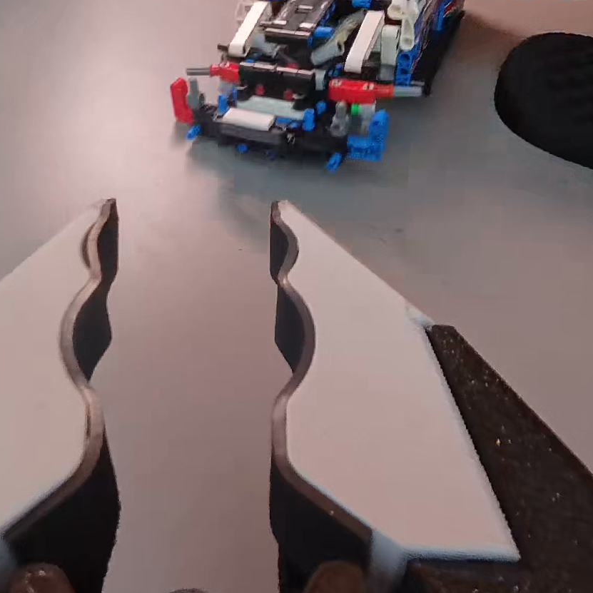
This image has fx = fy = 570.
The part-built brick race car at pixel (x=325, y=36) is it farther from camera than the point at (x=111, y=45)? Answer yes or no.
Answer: no
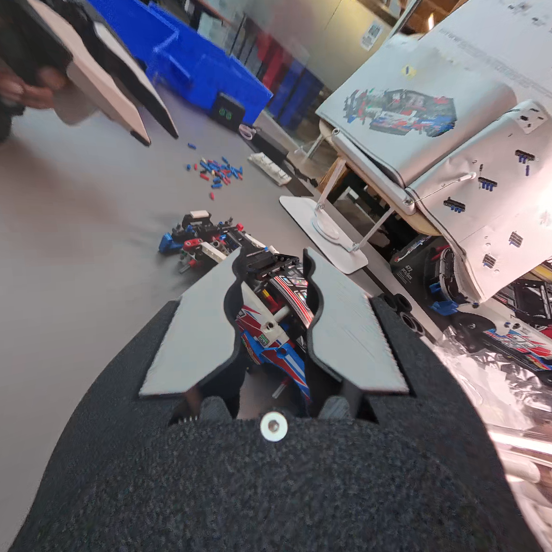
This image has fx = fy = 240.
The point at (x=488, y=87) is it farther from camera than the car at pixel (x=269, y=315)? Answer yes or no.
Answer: yes
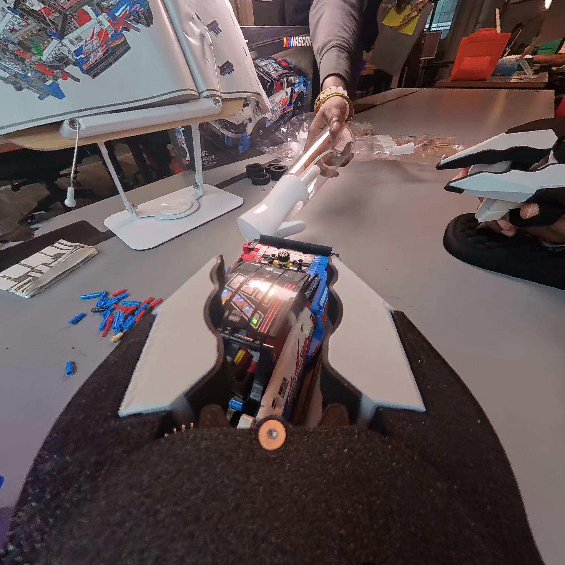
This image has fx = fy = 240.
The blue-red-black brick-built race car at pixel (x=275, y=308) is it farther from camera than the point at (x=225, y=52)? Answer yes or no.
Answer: no
